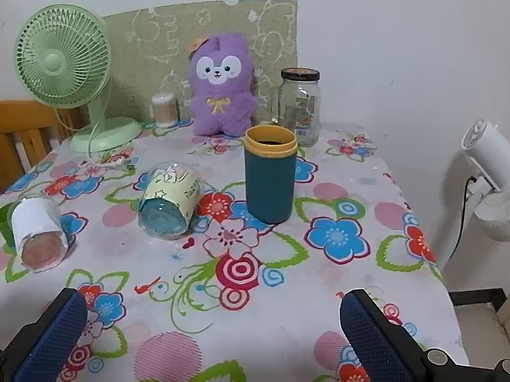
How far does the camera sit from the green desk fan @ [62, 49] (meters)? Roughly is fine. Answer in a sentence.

Looking through the camera, the green desk fan @ [62, 49] is about 0.46 m away.

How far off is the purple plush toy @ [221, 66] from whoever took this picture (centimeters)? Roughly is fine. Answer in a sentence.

The purple plush toy @ [221, 66] appears at a camera distance of 57 cm.

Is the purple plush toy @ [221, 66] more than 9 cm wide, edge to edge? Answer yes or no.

yes

